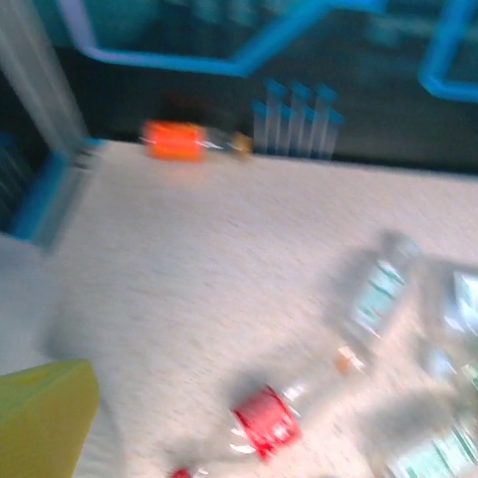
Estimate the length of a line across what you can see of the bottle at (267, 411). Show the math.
Actual size ~ 6.0 cm
Edge pixels: (253, 394), (292, 443)
Size in the image = sqrt((292 - 253)**2 + (443 - 394)**2) = 63 px
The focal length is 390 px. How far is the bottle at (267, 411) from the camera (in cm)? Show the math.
Depth = focal length * actual size / size in the image = 390 * 6.0 / 63 = 37.1 cm
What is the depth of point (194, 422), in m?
0.422
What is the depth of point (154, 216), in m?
0.568
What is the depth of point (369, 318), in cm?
43.8
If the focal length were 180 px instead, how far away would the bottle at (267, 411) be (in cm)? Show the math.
Depth = focal length * actual size / size in the image = 180 * 6.0 / 63 = 17.1 cm
